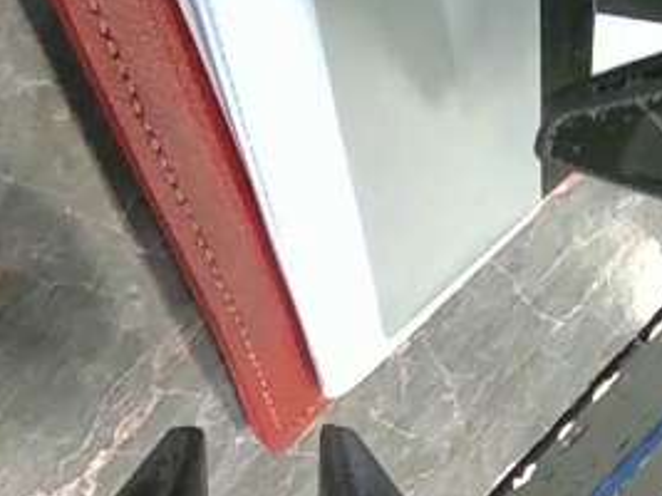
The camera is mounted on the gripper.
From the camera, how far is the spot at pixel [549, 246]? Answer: 22.7 centimetres.
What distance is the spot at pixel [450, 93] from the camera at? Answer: 16.1 centimetres.
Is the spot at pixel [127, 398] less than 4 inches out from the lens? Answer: Nope.
